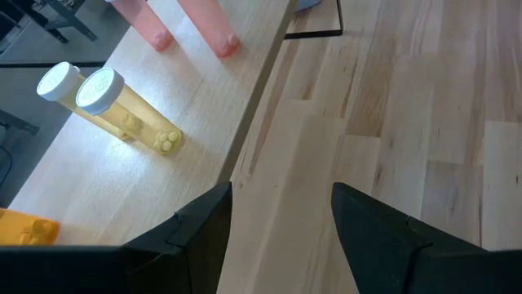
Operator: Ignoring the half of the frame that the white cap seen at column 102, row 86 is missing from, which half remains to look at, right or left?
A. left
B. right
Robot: A
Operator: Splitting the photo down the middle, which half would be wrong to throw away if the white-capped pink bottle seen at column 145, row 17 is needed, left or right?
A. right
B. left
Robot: B
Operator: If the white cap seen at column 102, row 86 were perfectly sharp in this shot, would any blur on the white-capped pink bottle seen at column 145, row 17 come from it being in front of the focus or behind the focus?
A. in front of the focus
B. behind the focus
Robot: B
